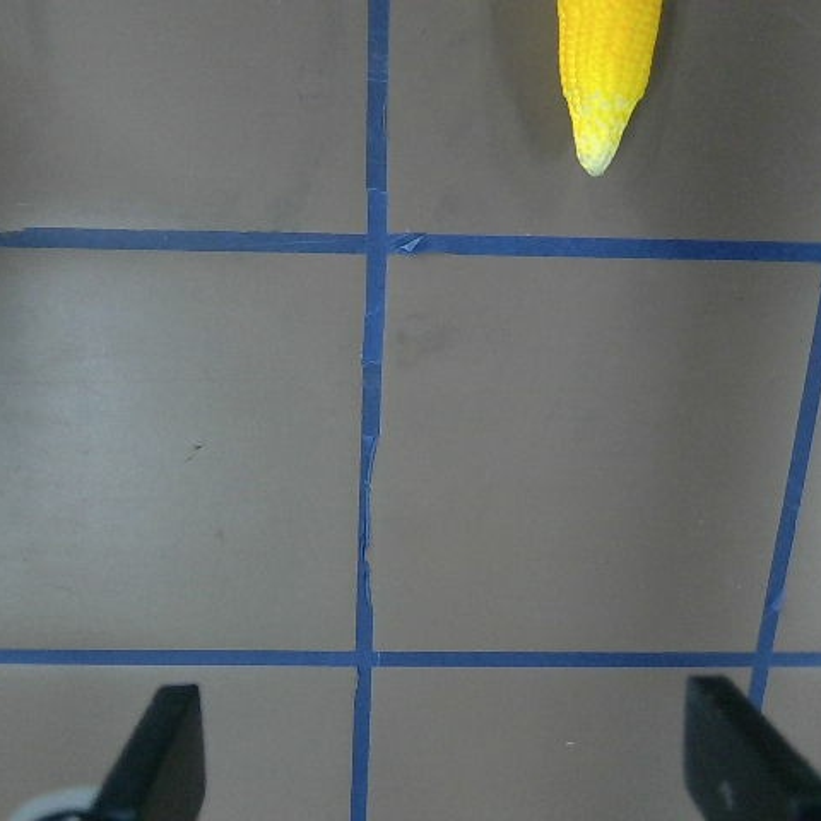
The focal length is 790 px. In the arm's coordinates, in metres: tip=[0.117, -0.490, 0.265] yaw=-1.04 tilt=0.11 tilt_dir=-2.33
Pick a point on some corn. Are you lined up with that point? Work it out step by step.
Corn: pixel (606, 35)
Going straight down, the gripper lands at: (389, 415)
Gap right in the picture: about 0.093 m
Gap up in the picture: about 0.174 m
Picture right, in the arm's axes = (cos(yaw), sin(yaw)) = (cos(-1.04), sin(-1.04)) = (0.506, -0.862)
Picture up, in the arm's axes = (-sin(yaw), cos(yaw)) = (0.862, 0.506)
Move = gap right * picture right + gap up * picture up = 0.093 * (0.506, -0.862) + 0.174 * (0.862, 0.506) = (0.197, 0.008) m
New position = tip + move = (0.117, -0.490) + (0.197, 0.008) = (0.314, -0.482) m
Distance to move = sqrt(0.197^2 + 0.008^2) = 0.197 m
Lined up (within 0.02 m)? 0.197 >= 0.02, so no
